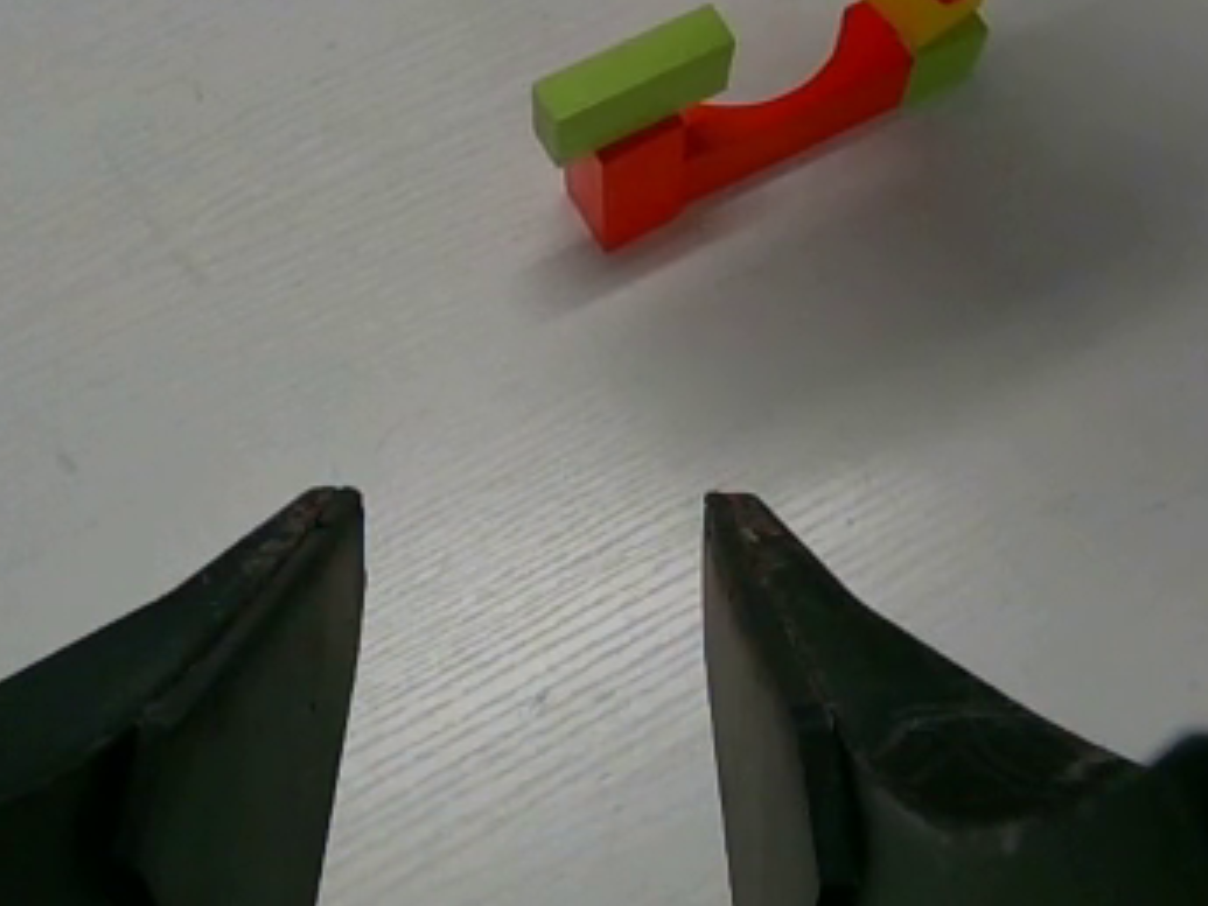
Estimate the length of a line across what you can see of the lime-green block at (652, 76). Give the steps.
Physical size ~ 5.3 cm
Edge pixels: (535, 131), (732, 40)
Size in the image = sqrt((732 - 535)**2 + (131 - 40)**2) = 217 px
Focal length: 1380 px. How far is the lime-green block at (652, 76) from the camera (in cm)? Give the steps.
Distance = focal length * physical size / size in the image = 1380 * 5.3 / 217 = 33.7 cm
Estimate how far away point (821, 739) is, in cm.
8.1
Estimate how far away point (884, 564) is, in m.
0.36
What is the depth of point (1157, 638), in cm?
34.8
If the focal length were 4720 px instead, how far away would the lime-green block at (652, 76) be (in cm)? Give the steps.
Distance = focal length * physical size / size in the image = 4720 * 5.3 / 217 = 115.3 cm
